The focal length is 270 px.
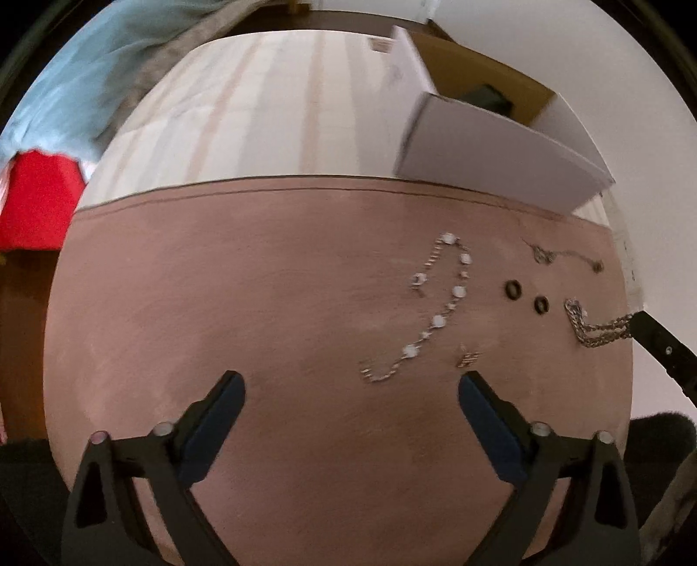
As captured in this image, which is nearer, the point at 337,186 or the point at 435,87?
the point at 337,186

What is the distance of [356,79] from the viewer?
0.639ft

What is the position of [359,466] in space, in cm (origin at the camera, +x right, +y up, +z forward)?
(0.4, -8.8, 11.8)

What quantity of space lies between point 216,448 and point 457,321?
135 mm

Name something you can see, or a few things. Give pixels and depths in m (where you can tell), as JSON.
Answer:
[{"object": "tiny charm", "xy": [468, 357], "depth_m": 0.140}, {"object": "cloth", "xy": [379, 44]}, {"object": "pearl-and-chain bracelet", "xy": [438, 321]}]

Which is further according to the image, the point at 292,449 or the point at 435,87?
the point at 435,87

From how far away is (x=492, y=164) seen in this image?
0.458 ft

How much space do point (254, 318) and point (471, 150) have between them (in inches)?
6.14

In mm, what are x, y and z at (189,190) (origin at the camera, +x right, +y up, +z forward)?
(-108, 70, 145)

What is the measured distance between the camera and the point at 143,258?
0.13 meters

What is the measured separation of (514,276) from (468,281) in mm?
40

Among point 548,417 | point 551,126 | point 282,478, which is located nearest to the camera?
point 282,478

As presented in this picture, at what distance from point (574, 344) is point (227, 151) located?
0.30 metres

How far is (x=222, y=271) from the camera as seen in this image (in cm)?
13.5

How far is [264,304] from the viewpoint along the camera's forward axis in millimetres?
133

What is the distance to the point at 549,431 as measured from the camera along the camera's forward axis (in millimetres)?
60

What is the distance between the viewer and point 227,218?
14.3cm

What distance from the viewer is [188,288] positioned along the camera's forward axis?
130 mm
